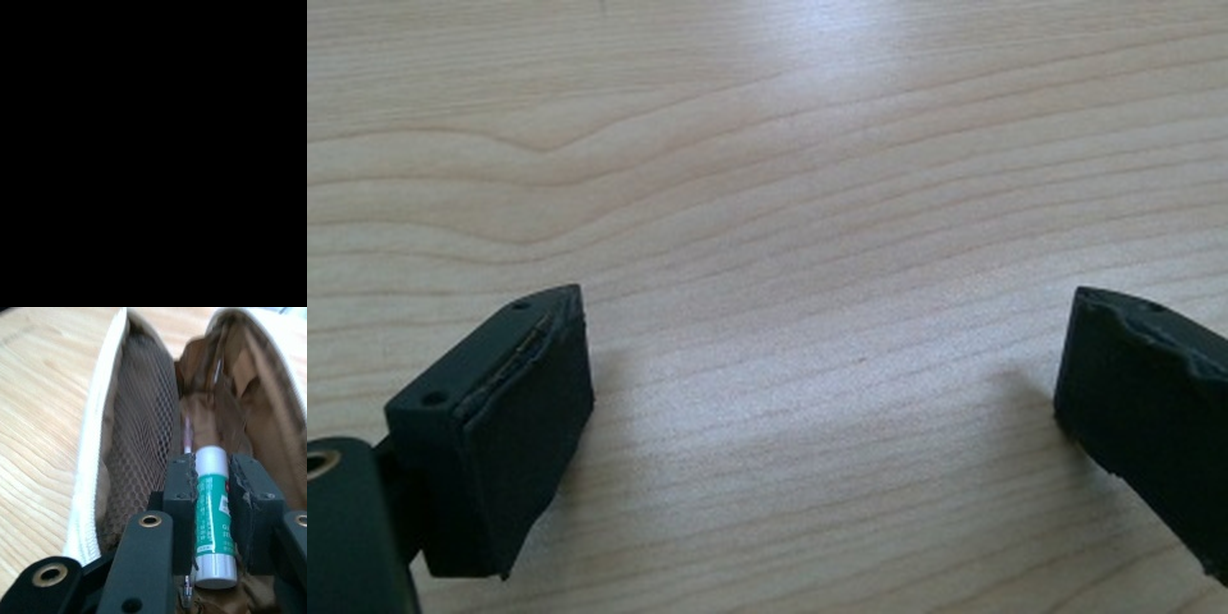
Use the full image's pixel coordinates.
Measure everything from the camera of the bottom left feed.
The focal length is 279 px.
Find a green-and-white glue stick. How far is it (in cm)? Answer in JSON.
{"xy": [212, 513], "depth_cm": 17.4}
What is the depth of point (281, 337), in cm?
34.8
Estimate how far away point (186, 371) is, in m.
0.248
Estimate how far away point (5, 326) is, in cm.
39.2
